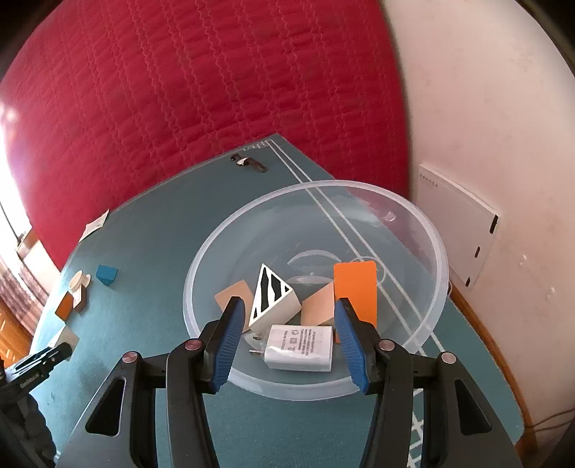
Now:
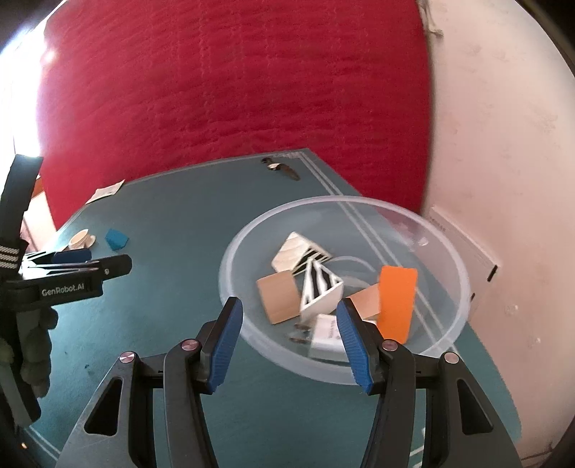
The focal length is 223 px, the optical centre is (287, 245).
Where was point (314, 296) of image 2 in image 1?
[262, 308]
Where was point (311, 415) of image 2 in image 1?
[279, 424]
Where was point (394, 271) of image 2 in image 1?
[349, 267]
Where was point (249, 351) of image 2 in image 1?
hidden
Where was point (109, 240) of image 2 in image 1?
[100, 277]
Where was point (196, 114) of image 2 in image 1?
[160, 128]
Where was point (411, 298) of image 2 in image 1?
[373, 293]
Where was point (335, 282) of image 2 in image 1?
[285, 289]
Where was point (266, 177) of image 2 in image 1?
[236, 175]
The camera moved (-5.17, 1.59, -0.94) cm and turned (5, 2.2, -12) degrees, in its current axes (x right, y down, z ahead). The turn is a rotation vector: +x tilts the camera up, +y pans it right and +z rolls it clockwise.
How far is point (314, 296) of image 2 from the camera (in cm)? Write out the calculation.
Same point in image 1: (262, 308)
Lens distortion: small
Without the rotation = (262, 308) rotated by (-5, -2.2, 12) degrees = (237, 322)
Shift in x = 237 − 314 = -77 px
Pixels from centre = 237 − 287 = -50 px
Depth = (focal length × move right − pixels from centre × move ahead) ÷ shift = (223 × (-5.17) − (-50) × (-0.94)) ÷ (-77) = (-1152.91 − 47) ÷ (-77) = -1199.91 ÷ (-77) = 15.6 cm
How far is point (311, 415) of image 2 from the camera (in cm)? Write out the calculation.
Same point in image 1: (279, 424)
Lens distortion: too large to triangulate
Estimated depth ≈ 11.3 cm
